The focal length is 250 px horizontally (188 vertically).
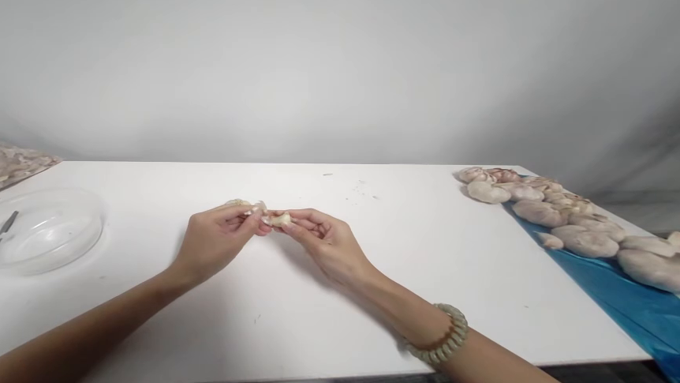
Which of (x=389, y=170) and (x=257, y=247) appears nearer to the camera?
(x=257, y=247)

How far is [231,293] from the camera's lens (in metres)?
0.283

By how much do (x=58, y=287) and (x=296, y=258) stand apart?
0.276 metres

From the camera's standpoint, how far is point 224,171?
442 millimetres

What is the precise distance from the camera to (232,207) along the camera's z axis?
10.55 inches

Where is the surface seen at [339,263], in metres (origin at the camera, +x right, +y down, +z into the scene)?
(-0.005, 0.092, 0.279)

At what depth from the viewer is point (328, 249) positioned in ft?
0.926

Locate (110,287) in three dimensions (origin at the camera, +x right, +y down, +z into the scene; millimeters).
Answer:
(-250, 148, 243)

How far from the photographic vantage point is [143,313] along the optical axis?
0.700 feet

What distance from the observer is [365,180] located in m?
0.546

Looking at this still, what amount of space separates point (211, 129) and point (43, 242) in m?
0.416

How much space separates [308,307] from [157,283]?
0.531 ft

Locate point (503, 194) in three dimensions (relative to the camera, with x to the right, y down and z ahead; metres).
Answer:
(0.266, -0.003, 0.557)

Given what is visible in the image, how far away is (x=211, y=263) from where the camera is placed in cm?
23.8

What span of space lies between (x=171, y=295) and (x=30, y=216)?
294 mm

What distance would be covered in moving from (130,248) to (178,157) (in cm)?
29.9

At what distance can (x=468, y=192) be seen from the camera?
58.0 centimetres

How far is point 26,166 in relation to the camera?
0.924 ft

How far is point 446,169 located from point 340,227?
0.424 meters
